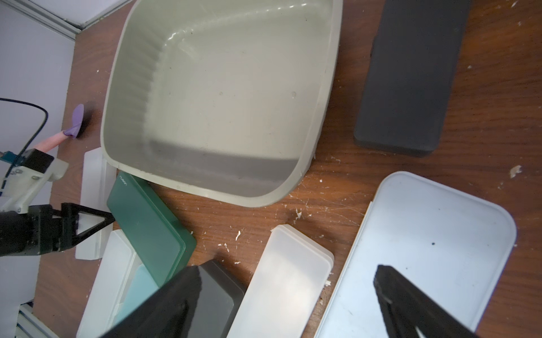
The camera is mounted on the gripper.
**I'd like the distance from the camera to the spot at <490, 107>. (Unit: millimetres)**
Close to 162 mm.

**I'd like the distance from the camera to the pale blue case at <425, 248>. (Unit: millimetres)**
Close to 146 mm.

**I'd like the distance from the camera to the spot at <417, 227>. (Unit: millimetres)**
Close to 150 mm.

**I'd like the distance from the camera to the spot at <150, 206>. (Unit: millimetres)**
Close to 291 mm.

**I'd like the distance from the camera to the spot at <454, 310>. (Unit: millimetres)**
Close to 135 mm.

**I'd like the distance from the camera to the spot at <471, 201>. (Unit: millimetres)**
Close to 139 mm.

